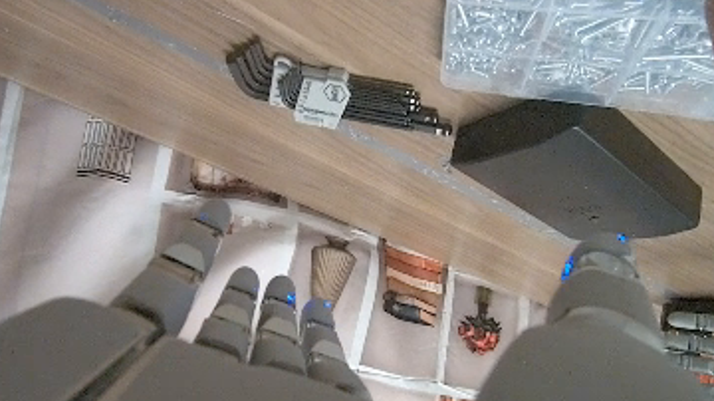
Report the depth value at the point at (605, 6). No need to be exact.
23 cm.
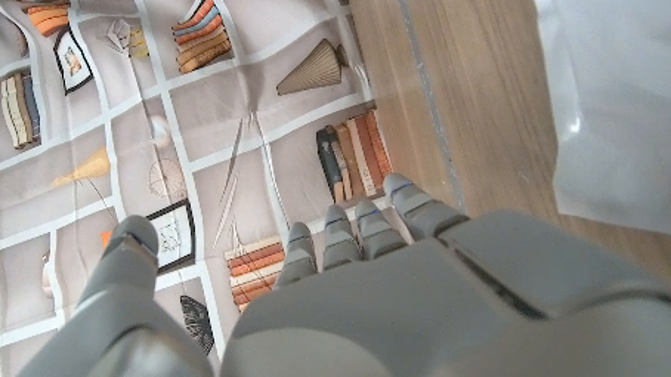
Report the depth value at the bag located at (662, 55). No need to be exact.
9 cm.
